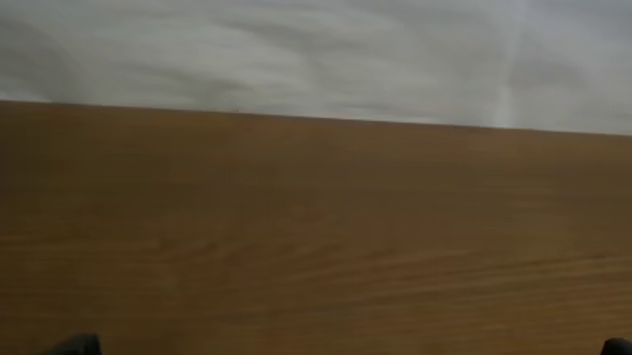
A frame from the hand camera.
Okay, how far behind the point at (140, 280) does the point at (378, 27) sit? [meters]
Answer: 0.225
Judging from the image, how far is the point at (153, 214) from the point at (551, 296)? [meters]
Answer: 0.327
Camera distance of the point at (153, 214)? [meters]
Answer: 0.440
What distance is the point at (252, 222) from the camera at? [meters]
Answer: 0.438
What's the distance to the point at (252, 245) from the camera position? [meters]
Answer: 0.410
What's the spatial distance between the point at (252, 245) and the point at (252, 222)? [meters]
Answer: 0.033
